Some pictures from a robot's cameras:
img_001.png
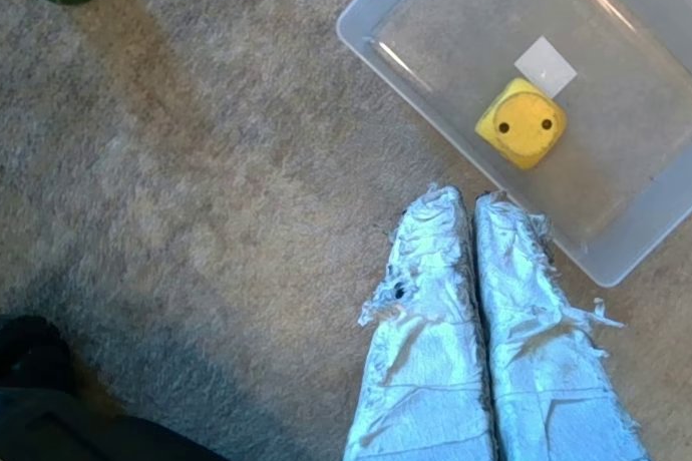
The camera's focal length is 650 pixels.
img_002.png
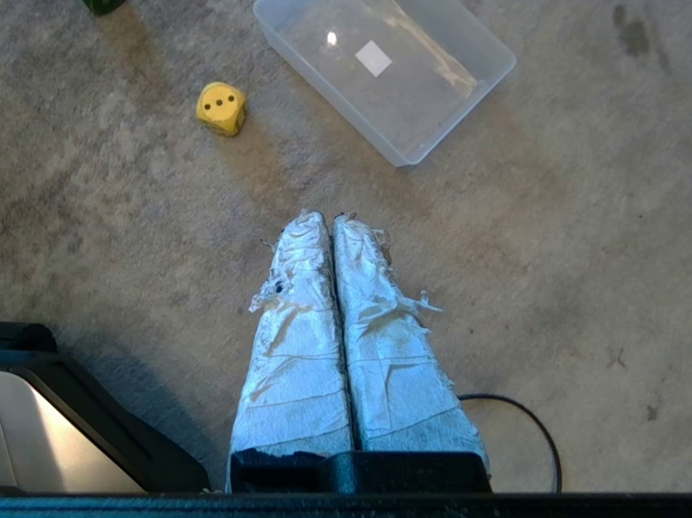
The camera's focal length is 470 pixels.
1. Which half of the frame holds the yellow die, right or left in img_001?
Right
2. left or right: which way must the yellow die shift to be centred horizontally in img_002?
Right
